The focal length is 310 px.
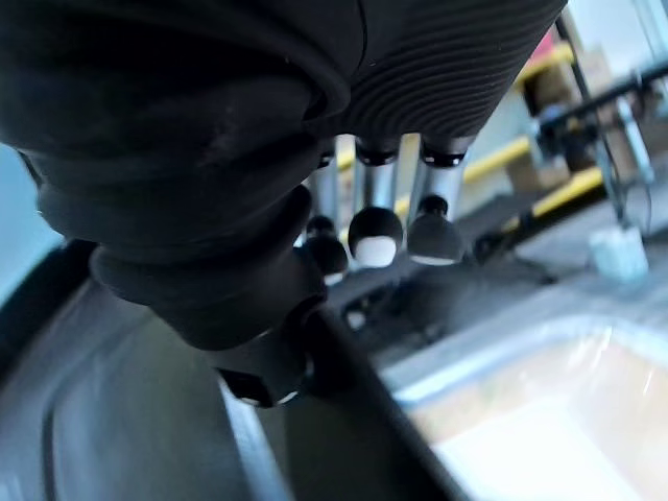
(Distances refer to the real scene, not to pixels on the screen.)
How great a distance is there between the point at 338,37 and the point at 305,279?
54 mm

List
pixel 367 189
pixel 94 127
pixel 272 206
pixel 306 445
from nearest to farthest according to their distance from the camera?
pixel 94 127
pixel 272 206
pixel 306 445
pixel 367 189

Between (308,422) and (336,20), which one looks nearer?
(336,20)

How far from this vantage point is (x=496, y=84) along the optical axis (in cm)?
8.7

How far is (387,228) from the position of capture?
136 millimetres

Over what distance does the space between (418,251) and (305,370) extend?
0.067m

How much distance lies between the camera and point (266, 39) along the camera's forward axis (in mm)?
45

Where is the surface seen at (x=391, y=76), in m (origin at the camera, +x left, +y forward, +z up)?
(-0.015, 0.073, 0.043)

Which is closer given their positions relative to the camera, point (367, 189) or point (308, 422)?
point (308, 422)

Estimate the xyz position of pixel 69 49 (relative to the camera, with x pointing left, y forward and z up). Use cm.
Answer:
(3.0, 3.7, 2.5)

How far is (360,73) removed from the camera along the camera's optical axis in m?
0.069

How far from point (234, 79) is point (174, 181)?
0.017m

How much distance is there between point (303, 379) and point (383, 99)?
0.082 metres

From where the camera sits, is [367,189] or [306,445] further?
[367,189]

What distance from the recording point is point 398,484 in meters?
0.085

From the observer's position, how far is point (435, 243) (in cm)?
12.7

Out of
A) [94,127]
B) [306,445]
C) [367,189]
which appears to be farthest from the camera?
[367,189]

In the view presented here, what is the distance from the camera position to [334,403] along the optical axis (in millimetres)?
93

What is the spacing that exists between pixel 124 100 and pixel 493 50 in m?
0.078

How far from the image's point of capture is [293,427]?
0.314ft

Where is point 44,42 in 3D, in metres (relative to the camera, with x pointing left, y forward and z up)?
(0.033, 0.036, 0.026)

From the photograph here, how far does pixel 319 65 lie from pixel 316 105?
0.038 feet

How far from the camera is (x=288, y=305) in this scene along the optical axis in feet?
0.266
